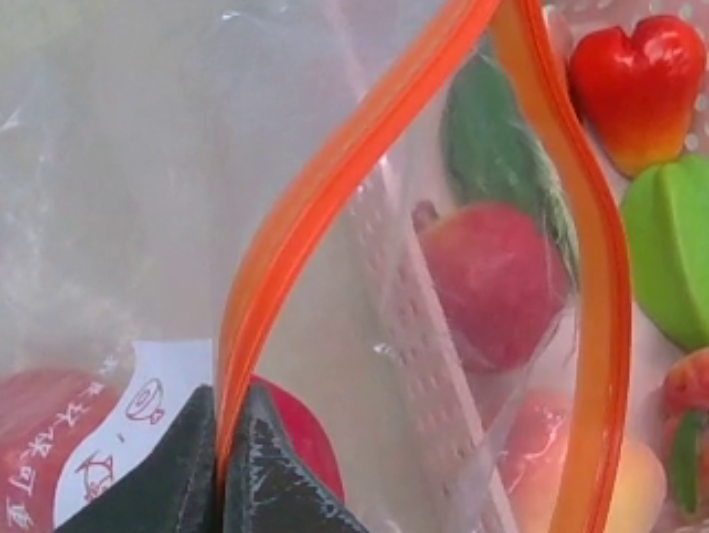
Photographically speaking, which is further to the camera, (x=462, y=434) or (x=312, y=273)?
(x=312, y=273)

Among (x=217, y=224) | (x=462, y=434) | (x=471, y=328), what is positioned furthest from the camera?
(x=217, y=224)

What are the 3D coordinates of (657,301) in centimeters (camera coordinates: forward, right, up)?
(43.5, 14.8, -1.7)

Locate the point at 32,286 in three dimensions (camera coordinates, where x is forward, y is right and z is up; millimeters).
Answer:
(364, -141, -9)

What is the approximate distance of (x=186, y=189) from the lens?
40.3 centimetres

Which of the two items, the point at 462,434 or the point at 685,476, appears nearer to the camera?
the point at 462,434

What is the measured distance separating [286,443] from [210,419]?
15 millimetres

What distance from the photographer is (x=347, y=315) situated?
0.407m

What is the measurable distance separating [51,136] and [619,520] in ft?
0.967

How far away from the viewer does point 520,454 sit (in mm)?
336

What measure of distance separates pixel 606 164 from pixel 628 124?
0.033 metres

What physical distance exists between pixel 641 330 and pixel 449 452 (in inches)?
5.72

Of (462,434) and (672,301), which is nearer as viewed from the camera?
(462,434)

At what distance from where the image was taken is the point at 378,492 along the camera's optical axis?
38.5 cm

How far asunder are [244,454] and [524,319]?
272 mm

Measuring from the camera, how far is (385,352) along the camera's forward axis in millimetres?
404

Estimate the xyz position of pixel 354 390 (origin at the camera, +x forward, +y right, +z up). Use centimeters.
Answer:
(39.6, -0.1, -5.7)

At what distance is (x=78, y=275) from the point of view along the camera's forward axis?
1.222ft

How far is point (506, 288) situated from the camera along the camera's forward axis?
0.369m

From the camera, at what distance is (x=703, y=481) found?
15.26 inches

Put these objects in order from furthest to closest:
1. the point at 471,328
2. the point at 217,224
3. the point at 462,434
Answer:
the point at 217,224 > the point at 471,328 > the point at 462,434

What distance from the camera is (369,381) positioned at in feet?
1.313

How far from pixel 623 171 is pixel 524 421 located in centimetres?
17.7
